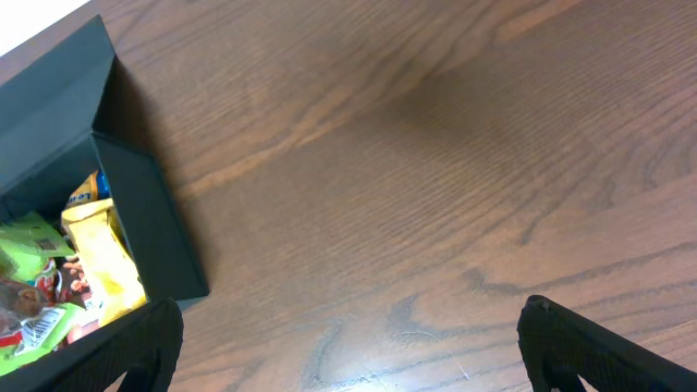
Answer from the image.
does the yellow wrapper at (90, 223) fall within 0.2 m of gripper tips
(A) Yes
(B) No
B

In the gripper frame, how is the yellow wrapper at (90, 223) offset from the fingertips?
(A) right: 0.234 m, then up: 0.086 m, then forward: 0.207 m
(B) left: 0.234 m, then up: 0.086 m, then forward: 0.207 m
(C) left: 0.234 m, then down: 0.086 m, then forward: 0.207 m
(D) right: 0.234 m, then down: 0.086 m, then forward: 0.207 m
C

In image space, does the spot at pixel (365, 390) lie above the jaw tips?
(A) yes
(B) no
B

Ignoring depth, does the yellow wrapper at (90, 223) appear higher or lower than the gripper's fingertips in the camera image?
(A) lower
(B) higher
B

